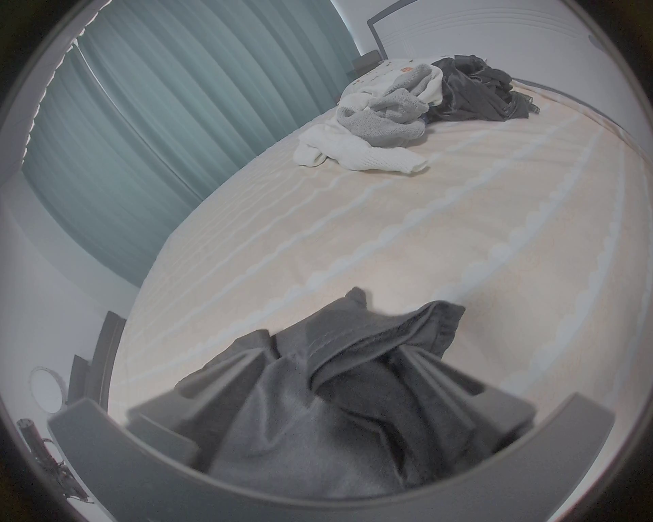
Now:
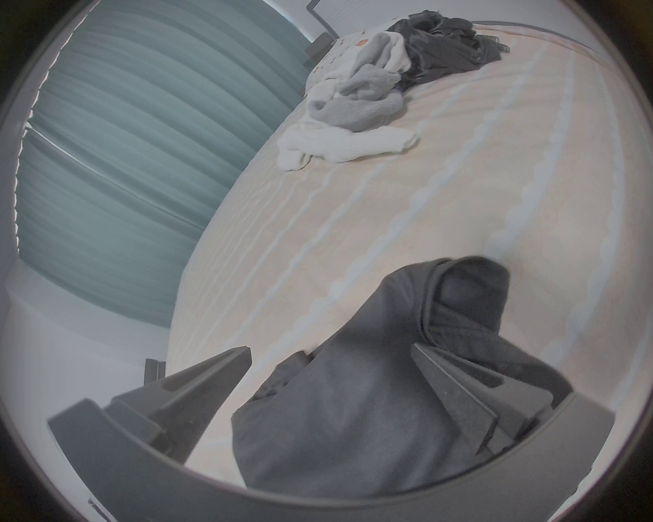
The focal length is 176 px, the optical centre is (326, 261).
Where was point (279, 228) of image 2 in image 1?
[276, 214]
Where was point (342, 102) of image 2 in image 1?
[369, 116]
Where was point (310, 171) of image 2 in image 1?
[321, 170]
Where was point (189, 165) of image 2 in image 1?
[208, 133]
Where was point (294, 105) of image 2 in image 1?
[325, 109]
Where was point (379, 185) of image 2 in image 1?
[381, 198]
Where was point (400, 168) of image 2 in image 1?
[404, 187]
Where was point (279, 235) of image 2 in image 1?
[274, 220]
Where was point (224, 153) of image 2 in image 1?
[245, 133]
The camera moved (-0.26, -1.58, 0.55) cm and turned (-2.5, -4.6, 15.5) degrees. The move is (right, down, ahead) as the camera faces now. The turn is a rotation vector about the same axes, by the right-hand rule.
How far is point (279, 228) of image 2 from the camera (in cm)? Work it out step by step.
Same point in image 1: (276, 214)
Lens distortion: small
Without the rotation = (276, 214) rotated by (2.5, 4.6, -15.5) degrees = (279, 220)
Disparity in y = 220 - 228 = -8 px, too small to triangulate
Estimated depth ~ 29.5 cm
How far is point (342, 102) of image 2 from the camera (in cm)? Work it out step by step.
Same point in image 1: (369, 116)
Lens distortion: too large to triangulate
Estimated depth ~ 20.0 cm
